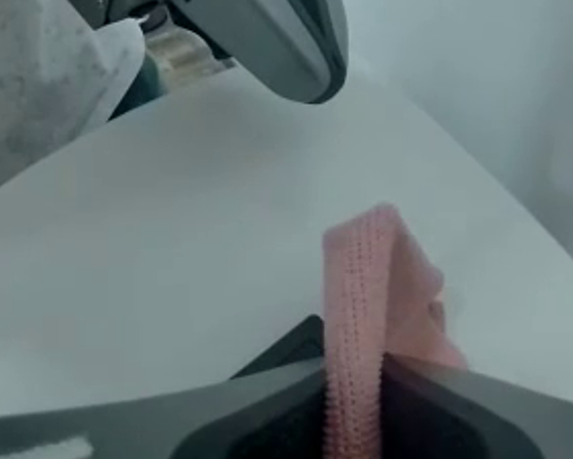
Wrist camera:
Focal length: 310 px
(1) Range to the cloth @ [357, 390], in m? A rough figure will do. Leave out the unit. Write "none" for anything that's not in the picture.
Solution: 0.08
